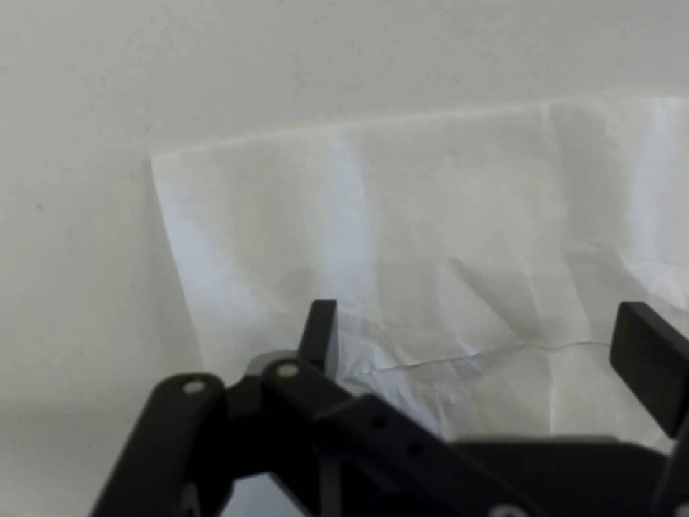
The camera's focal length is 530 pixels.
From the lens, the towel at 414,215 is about 17.0 cm away.
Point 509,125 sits 16.6 cm from the camera.
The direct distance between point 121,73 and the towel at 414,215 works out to 9.8 cm.
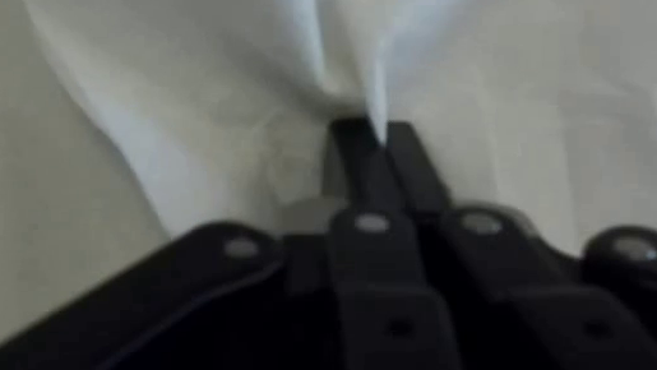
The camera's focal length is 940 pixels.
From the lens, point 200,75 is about 16.0 cm away.
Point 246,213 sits 16.3 cm from the camera.
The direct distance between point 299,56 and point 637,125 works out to 6.3 cm.
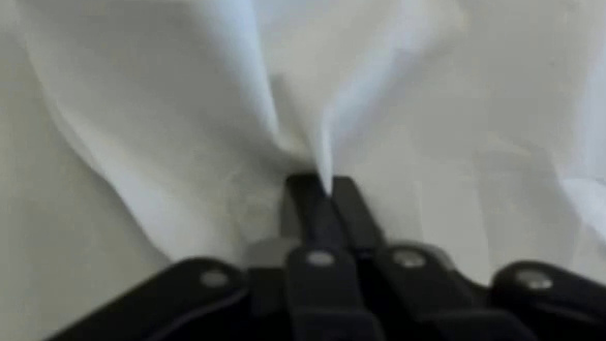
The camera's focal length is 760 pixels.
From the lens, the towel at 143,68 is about 15.3 cm away.
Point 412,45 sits 16.9 cm from the camera.
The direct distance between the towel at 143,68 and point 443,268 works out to 7.0 cm.
